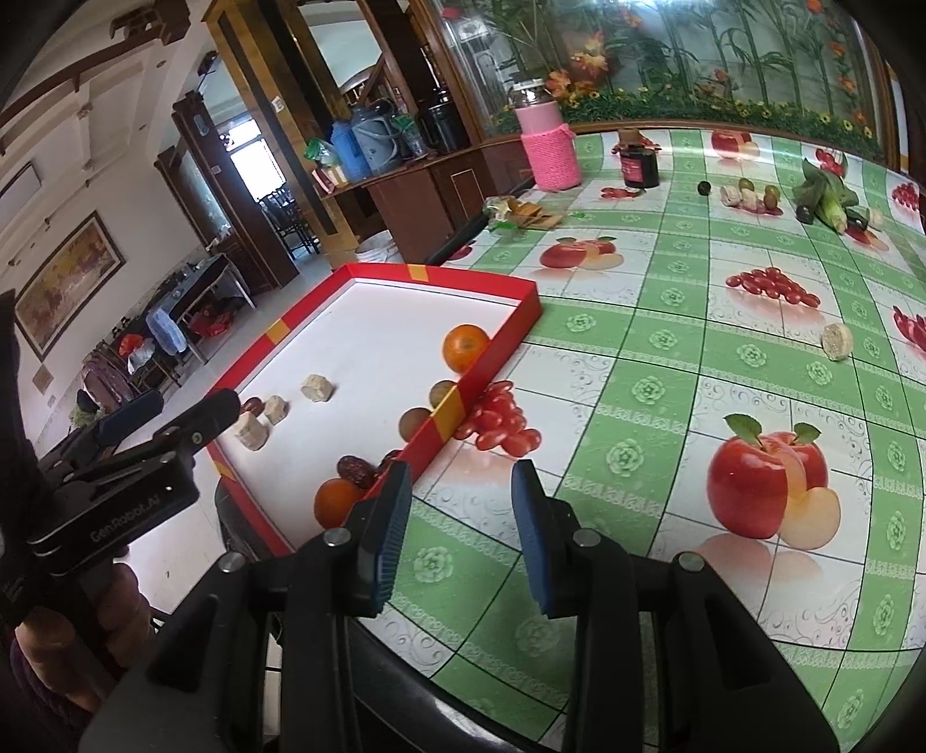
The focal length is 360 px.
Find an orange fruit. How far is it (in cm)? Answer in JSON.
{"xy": [464, 341], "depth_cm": 23.5}
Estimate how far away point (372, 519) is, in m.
0.088
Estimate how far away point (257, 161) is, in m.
3.440
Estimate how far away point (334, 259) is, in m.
2.264
